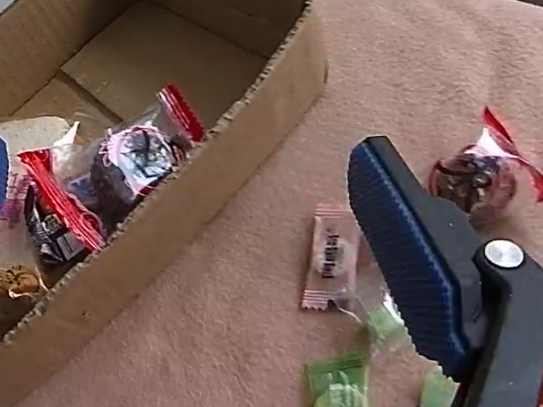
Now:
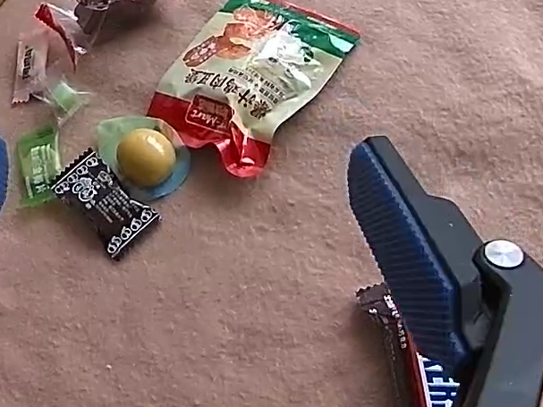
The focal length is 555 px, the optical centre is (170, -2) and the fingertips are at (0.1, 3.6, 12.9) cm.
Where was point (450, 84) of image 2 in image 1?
out of view
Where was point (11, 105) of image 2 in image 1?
[299, 308]
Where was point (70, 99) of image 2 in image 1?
[394, 330]
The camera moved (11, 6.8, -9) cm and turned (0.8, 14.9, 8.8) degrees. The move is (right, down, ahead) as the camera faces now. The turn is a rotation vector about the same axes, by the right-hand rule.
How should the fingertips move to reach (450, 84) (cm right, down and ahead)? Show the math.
Match in image 1: out of view, so can't triangulate
Depth ~ 23.0 cm
Right of the camera ~ 12.9 cm
Down from the camera ~ 4.0 cm
Offset = (right, down, depth) - fingertips = (12.9, 4.0, 23.0) - (0.1, 3.6, 12.9) = (12.8, 0.4, 10.1) cm
Would the fingertips close on that exact spot? no
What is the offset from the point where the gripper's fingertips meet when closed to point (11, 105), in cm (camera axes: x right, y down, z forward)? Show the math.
Match in image 1: (299, 308)
Lens distortion: too large to triangulate
Depth ~ 30.1 cm
Right of the camera ~ -9.0 cm
Down from the camera ~ 6.1 cm
Offset = (right, down, depth) - fingertips = (-9.0, 6.1, 30.1) - (0.1, 3.6, 12.9) = (-9.1, 2.5, 17.2) cm
Would the fingertips close on that exact spot? no
